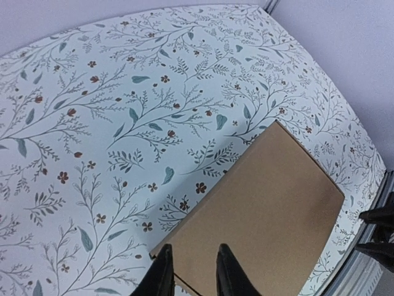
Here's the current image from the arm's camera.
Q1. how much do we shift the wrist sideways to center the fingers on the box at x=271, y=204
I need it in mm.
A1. right by 95

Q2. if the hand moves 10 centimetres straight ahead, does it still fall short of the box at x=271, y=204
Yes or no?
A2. Yes

